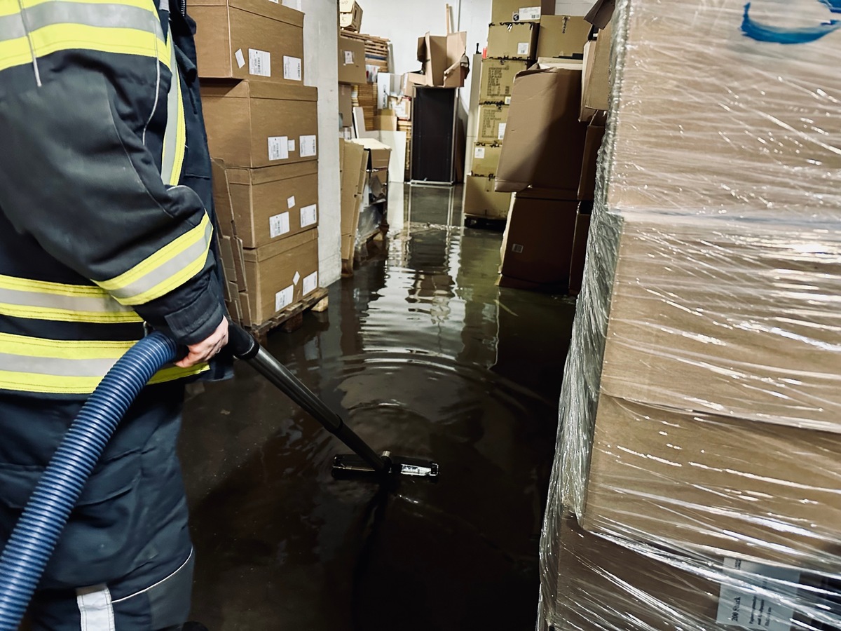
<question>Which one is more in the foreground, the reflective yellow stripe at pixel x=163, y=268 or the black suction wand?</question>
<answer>the reflective yellow stripe</answer>
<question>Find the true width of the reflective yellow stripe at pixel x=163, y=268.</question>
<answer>roughly 0.07 meters</answer>
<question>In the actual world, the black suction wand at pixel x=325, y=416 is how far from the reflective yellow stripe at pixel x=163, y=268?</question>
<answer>roughly 0.82 meters</answer>
